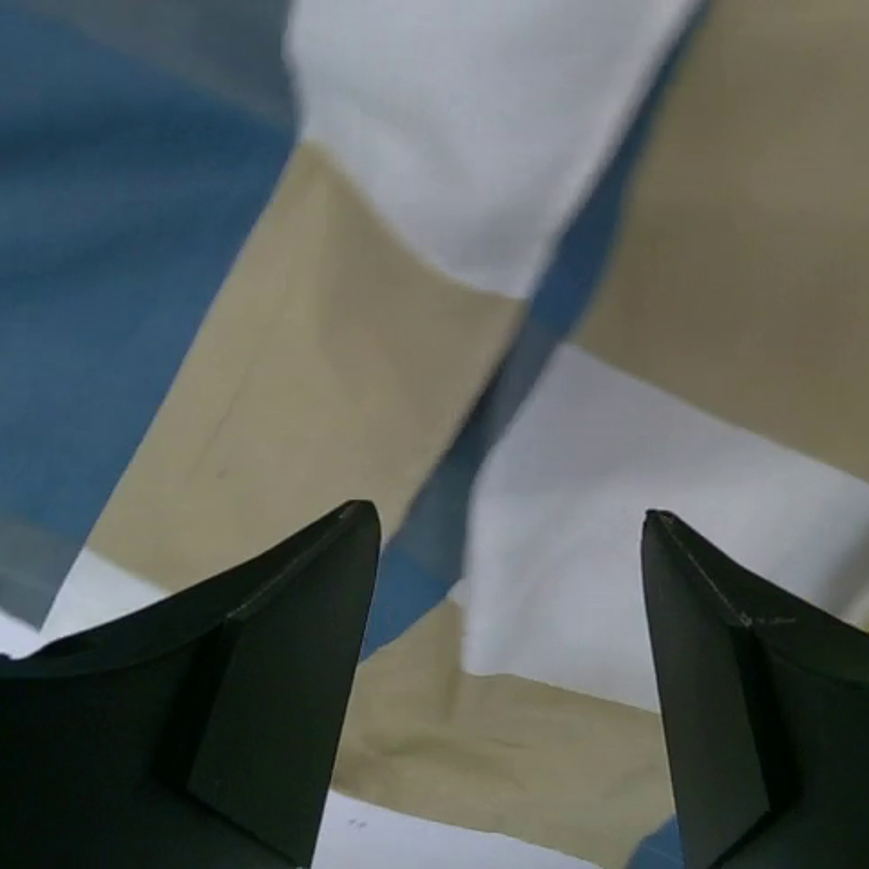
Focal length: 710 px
**In a straight line, how far is the pillowcase near (716, 272) from the fingertips? Round it. Don't use digits.**
Fourteen centimetres

